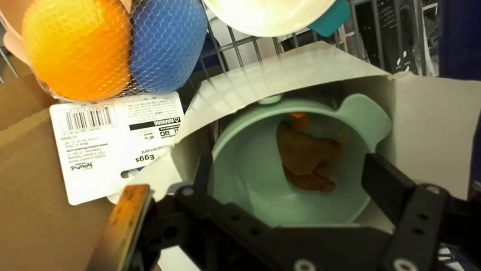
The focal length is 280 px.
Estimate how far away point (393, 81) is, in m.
0.16
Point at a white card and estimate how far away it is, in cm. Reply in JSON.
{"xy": [114, 133], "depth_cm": 22.4}
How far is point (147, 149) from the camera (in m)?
0.23
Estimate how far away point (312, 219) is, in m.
0.22
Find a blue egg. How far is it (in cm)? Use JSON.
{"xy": [169, 21], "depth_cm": 20.2}
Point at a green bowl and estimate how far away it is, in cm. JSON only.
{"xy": [248, 183], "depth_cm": 24.3}
